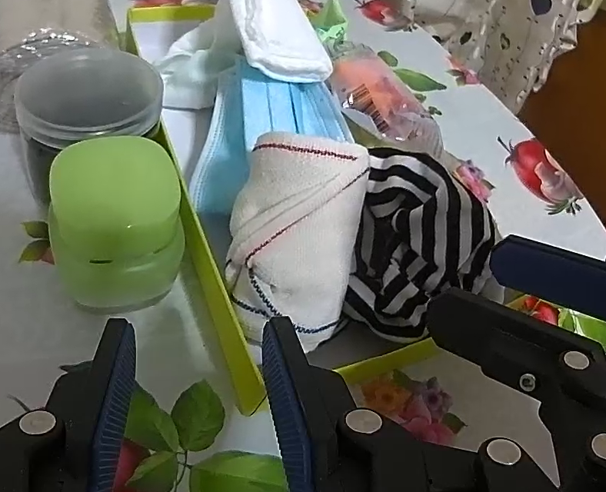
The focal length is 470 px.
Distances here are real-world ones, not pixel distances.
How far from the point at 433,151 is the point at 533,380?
0.143 m

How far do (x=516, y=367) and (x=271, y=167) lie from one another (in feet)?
0.348

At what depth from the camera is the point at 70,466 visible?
6.6 centimetres

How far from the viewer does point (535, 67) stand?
0.853m

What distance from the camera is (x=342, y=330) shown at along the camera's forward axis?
8.43 inches

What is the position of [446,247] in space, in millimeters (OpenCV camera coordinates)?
(59, 1, 187)

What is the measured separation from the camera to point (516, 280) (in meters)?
0.161

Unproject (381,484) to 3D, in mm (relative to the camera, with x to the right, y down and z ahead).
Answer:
(14, 38, 69)

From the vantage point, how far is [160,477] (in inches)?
6.18

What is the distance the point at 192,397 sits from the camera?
18.0 cm

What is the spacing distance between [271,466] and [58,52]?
0.219 metres

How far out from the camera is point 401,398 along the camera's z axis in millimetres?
206

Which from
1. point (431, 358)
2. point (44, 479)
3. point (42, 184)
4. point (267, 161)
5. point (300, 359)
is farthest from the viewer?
point (431, 358)

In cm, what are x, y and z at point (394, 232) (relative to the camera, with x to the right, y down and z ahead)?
(3.8, -0.5, 19.3)

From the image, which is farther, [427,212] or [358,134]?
[358,134]

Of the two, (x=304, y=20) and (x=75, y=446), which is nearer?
(x=75, y=446)

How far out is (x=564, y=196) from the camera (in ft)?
1.130

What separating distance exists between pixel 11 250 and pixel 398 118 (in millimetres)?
197

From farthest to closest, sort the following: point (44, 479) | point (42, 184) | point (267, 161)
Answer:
point (42, 184)
point (267, 161)
point (44, 479)

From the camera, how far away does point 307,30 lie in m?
0.226

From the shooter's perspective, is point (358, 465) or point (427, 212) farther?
point (427, 212)

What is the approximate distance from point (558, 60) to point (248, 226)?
1014 mm

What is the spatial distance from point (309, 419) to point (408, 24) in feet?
1.577
